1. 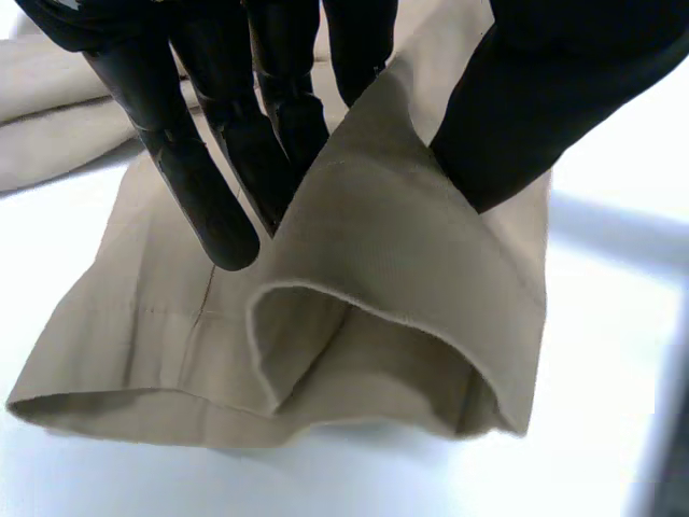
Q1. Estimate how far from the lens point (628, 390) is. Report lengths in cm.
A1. 19.5 centimetres.

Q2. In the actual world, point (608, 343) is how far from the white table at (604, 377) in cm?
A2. 1.8 centimetres.

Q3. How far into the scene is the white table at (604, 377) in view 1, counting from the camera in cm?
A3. 19.8 centimetres.

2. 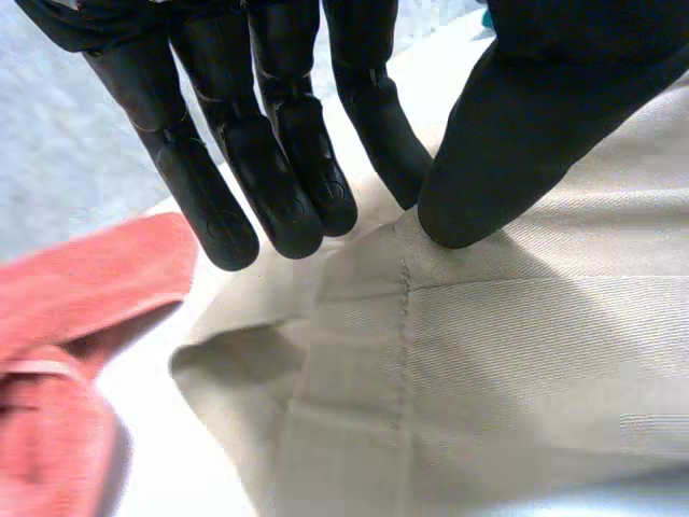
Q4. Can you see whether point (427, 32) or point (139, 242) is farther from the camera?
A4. Point (427, 32).

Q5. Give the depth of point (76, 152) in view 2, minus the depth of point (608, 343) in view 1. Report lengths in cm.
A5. 35.2 centimetres.

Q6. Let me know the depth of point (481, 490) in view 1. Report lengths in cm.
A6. 18.1 centimetres.

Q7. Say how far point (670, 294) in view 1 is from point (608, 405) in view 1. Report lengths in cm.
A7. 6.9 centimetres.

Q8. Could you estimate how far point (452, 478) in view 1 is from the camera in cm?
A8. 18.4 centimetres.

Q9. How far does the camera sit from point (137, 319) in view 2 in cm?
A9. 31.5 centimetres.

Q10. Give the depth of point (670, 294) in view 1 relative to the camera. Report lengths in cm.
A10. 21.3 centimetres.

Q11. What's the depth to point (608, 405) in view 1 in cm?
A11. 19.3 centimetres.

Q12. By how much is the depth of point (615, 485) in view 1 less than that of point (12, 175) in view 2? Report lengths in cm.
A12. 34.7 centimetres.

